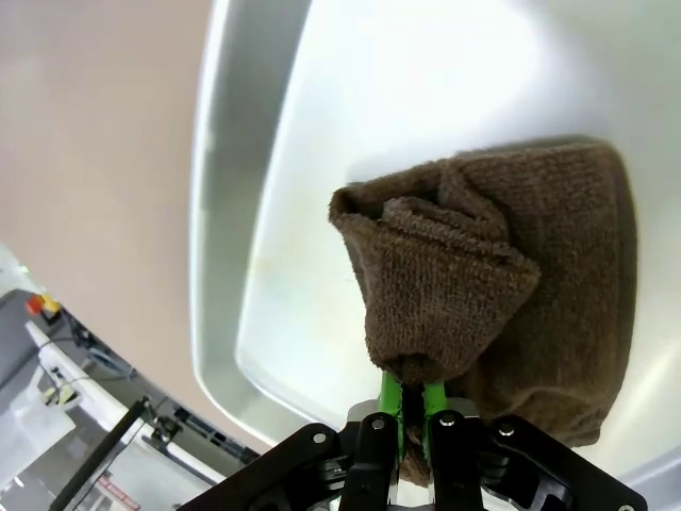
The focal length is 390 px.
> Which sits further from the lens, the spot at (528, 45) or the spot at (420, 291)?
spot at (420, 291)
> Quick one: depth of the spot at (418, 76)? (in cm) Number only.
10.0
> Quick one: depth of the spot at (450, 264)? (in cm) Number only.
10.5
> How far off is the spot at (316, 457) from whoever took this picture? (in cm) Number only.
9.1
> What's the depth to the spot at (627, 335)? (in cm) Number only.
11.3
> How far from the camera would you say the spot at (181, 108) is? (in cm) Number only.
14.2
